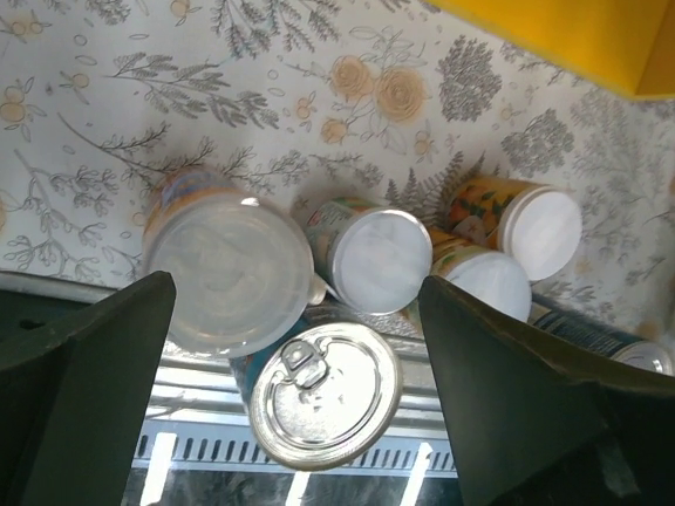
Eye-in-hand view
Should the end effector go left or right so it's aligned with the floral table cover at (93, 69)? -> Left, no doubt.
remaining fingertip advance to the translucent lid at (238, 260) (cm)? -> Roughly 2.3 centimeters.
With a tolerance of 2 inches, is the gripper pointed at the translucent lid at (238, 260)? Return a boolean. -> True
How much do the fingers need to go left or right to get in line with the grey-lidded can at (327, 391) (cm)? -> 1.7 centimeters right, more or less.
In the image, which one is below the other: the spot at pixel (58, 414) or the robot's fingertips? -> In the image, the spot at pixel (58, 414) is below the robot's fingertips.
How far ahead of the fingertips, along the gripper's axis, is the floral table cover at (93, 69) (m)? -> I'd say 0.164 meters.
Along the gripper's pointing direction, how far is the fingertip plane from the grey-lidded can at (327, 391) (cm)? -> 0.7 centimeters.
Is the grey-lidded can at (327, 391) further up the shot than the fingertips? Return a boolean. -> False.
